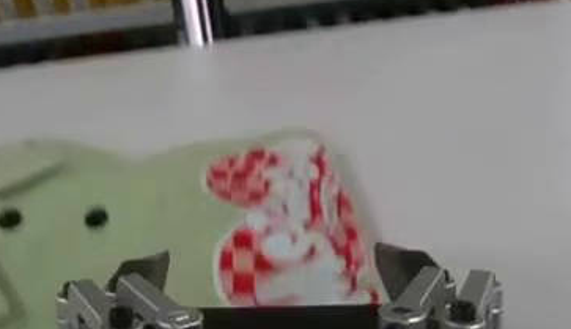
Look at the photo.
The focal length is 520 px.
Comparing the folded light green polo shirt located at <54, 269> with the point at <351, 106>, the nearer to the camera is the folded light green polo shirt located at <54, 269>.
From where the picture was taken, the red-and-white printed graphic located at <285, 222> is about 322 millimetres away.
The distance from the camera to the point at <461, 21> is 593 millimetres.
The point at <530, 85> lies at roughly 450 millimetres from the camera.
From the red-and-white printed graphic located at <285, 222> to the folded light green polo shirt located at <54, 269> it is 141 millimetres.
The distance from the camera to the point at <414, 7> is 1278 millimetres.
In camera coordinates, the point at <541, 121> has a depth of 403 millimetres.
Ranking the point at <243, 236> and the point at <390, 104> by depth, the farther comes out as the point at <390, 104>.
